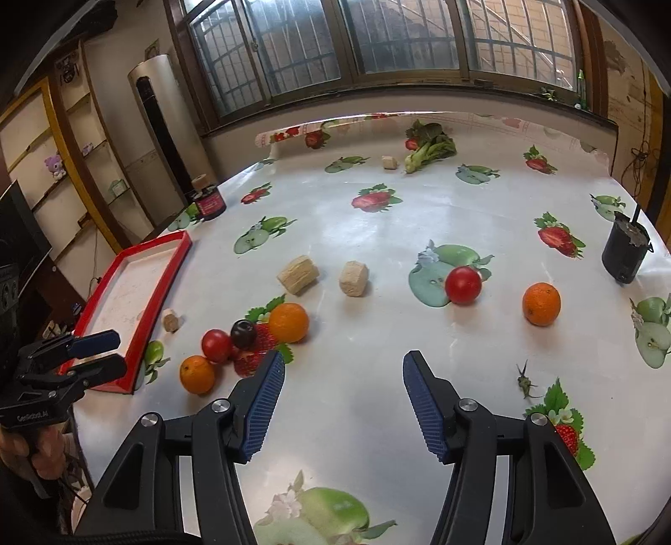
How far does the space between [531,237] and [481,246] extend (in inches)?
3.00

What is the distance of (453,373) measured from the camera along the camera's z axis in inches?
6.77

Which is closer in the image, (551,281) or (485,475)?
(485,475)

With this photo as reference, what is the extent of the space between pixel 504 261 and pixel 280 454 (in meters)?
0.273

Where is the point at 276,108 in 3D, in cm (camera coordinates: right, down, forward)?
(-43.0, -117.0, 133.7)

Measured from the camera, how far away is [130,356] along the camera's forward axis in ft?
0.718

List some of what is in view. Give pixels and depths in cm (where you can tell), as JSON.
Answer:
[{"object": "black cup", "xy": [626, 257]}, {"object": "small stem", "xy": [524, 382], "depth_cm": 14.8}, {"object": "red tomato", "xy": [462, 285], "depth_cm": 19.9}, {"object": "orange", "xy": [541, 303], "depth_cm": 16.1}]

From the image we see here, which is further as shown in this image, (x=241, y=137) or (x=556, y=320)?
(x=241, y=137)

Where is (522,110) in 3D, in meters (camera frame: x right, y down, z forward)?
(0.813, -0.805, 0.732)

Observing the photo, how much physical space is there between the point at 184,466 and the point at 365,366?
0.185 meters

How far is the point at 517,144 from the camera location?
391mm

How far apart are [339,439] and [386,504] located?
0.058 metres

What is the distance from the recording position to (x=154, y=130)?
127.1 centimetres

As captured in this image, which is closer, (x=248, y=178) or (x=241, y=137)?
(x=248, y=178)

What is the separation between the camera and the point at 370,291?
0.801 ft

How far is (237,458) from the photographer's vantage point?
61mm

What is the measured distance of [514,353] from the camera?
16.7 centimetres

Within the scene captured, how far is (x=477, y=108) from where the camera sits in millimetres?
857
